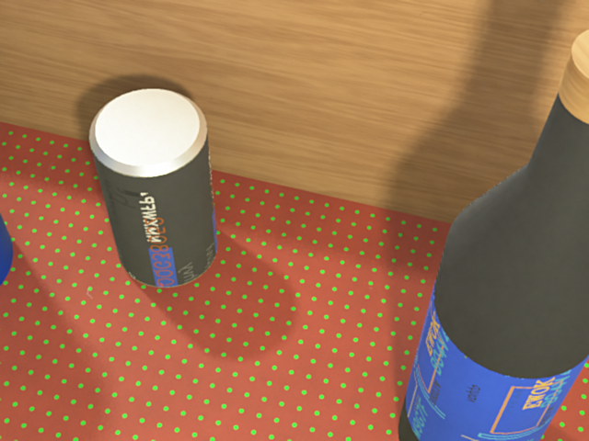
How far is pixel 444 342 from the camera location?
0.405 m

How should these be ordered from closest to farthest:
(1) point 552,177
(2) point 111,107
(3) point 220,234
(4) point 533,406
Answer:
(1) point 552,177 < (4) point 533,406 < (2) point 111,107 < (3) point 220,234

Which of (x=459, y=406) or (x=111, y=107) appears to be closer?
(x=459, y=406)

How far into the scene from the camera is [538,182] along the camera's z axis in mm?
328

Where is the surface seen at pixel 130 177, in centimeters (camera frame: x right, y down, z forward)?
(-9.0, -2.3, 49.3)

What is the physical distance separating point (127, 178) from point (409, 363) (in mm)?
206

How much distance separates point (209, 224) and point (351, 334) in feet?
0.370

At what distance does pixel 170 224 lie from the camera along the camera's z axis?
0.530m

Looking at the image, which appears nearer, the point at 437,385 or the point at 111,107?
the point at 437,385

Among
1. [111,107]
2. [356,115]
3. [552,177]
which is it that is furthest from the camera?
[356,115]

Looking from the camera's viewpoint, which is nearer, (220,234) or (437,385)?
(437,385)

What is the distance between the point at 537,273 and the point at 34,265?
365 millimetres

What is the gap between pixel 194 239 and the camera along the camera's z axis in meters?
0.554

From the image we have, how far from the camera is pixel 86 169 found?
0.645 m

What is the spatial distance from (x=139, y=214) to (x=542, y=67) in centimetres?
24.0

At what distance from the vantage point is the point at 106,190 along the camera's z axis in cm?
52.0

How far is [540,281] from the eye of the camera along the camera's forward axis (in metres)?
0.346

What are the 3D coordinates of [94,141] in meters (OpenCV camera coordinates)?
(-0.111, -0.044, 0.502)

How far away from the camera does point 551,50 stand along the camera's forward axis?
1.582 feet

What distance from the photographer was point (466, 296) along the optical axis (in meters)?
0.368

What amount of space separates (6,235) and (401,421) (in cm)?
27.9

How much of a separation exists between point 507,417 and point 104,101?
35.0 cm

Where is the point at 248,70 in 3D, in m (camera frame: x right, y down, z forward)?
(-0.029, -0.093, 0.557)
